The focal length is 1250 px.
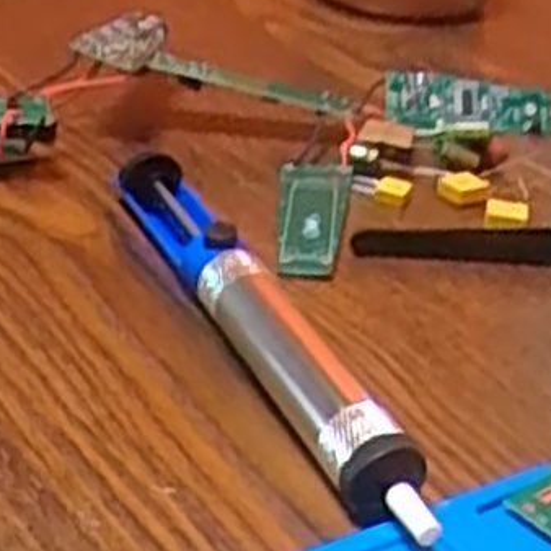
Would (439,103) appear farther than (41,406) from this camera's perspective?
Yes

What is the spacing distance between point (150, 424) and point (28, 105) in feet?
0.478

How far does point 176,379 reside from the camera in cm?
30.9

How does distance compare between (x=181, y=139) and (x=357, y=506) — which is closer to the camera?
(x=357, y=506)

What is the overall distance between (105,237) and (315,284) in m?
0.065

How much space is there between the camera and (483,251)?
1.250ft

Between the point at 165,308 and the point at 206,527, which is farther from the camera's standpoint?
the point at 165,308

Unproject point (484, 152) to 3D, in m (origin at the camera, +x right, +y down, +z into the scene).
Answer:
(0.072, -0.042, 0.434)

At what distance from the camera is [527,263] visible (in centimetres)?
37.9

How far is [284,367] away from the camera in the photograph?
12.03 inches

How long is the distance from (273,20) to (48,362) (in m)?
0.304

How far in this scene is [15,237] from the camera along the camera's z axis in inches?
14.40

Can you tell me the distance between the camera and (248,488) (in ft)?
0.901

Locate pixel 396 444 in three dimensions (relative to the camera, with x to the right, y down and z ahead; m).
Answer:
(0.026, 0.035, 0.260)

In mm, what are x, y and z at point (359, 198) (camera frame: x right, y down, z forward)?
(27, -25, 404)

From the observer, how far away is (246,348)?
1.034ft

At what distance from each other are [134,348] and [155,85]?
149 mm

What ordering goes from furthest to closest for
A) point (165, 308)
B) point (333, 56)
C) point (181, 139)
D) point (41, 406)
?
point (333, 56) > point (181, 139) > point (165, 308) > point (41, 406)

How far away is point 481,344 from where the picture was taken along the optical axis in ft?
1.103

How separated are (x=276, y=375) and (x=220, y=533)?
2.14 inches

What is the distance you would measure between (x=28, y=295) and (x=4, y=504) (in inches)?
3.54

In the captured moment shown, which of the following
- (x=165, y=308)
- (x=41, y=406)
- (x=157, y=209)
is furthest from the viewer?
(x=157, y=209)

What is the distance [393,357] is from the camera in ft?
1.069
